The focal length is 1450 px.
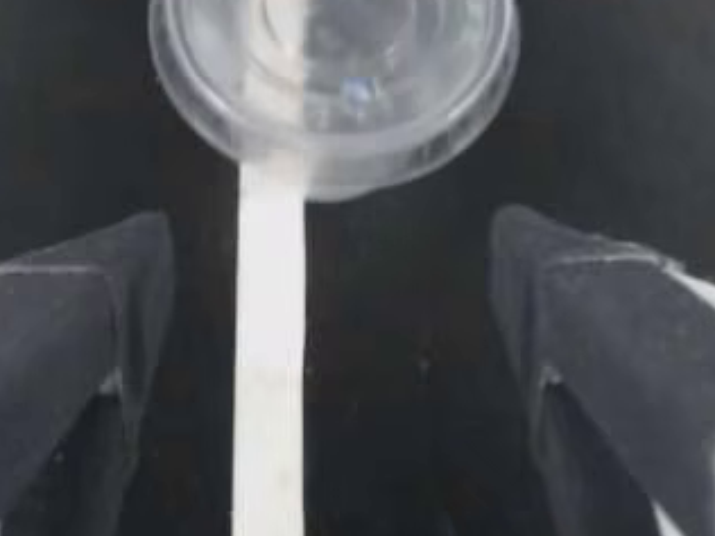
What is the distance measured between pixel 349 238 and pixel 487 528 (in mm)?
43

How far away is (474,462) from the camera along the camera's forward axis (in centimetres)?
18.8

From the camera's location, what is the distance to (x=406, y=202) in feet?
0.652

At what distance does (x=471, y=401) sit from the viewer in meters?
0.190

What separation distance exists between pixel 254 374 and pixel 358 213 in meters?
0.026

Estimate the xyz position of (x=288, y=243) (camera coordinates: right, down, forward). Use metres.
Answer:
(-0.009, -0.003, 0.197)

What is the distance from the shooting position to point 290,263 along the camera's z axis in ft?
0.643

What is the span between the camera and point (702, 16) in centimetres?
21.0

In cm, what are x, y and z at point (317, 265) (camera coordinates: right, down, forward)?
(-0.5, 0.0, 19.6)

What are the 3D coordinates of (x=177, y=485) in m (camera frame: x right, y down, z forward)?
(-0.023, 0.028, 0.186)

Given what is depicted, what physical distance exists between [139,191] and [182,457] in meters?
0.038

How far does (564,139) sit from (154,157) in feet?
0.188

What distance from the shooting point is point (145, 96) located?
20.3cm

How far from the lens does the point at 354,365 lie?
19.2cm

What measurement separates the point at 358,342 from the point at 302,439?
0.015 m

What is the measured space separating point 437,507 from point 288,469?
2.0cm

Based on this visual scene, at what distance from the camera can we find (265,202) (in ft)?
0.652

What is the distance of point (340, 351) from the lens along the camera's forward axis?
0.630 feet
